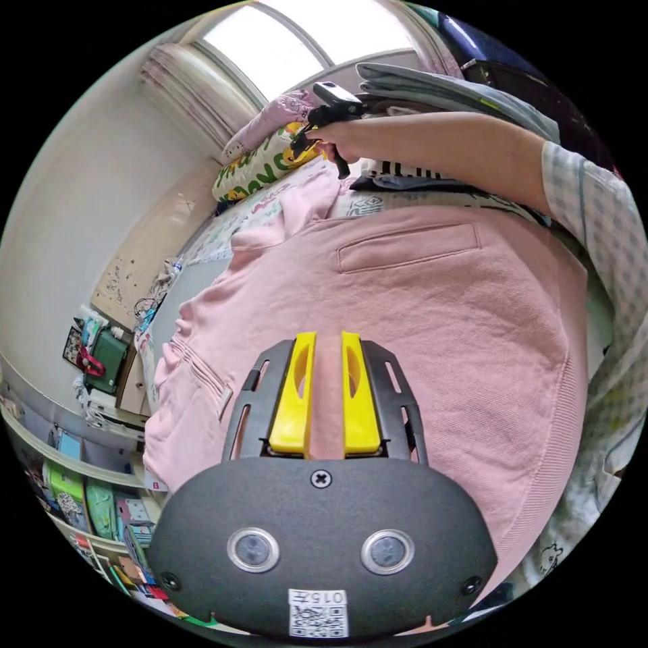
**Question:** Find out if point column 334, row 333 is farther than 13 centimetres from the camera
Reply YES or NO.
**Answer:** YES.

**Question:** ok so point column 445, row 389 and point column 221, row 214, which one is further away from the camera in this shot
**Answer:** Point column 221, row 214.

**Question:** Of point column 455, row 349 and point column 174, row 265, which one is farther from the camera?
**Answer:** Point column 174, row 265.

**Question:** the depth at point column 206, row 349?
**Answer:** 54.5 centimetres.

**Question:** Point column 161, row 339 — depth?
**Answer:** 103.3 centimetres.

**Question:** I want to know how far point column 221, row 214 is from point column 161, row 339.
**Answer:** 221.8 centimetres.

